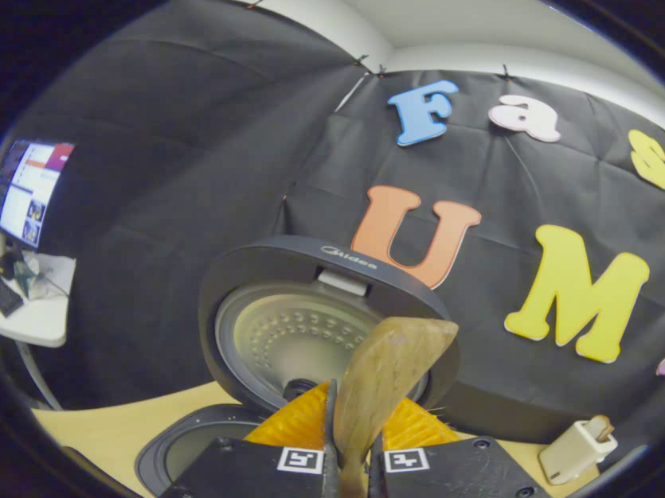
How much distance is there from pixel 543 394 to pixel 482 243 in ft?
1.504

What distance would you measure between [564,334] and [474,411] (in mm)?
308

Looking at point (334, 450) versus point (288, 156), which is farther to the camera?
point (288, 156)

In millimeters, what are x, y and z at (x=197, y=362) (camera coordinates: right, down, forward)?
(-488, 429, 753)

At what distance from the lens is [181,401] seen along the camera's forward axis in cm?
32.3

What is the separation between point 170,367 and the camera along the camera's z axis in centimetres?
68.6

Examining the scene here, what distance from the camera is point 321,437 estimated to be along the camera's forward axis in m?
0.073

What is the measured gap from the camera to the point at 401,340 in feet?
0.242

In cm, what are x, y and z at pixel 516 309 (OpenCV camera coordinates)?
(42.5, 14.0, 48.3)

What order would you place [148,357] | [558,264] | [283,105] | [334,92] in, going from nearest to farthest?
[558,264] < [148,357] < [283,105] < [334,92]

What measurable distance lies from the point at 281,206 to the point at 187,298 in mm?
473

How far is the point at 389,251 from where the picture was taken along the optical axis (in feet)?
2.302

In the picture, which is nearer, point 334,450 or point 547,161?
point 334,450

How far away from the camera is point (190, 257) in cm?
72.4

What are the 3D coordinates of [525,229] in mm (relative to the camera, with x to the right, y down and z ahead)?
(477, -77, 530)

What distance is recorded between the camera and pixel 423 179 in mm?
735

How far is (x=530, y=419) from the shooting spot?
357 millimetres

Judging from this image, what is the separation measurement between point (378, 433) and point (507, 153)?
2.785ft

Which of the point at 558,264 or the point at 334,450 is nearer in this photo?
the point at 334,450

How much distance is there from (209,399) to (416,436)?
1.427 ft

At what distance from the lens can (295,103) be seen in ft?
2.816

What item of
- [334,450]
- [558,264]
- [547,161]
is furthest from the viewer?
[547,161]

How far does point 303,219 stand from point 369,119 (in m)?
0.543
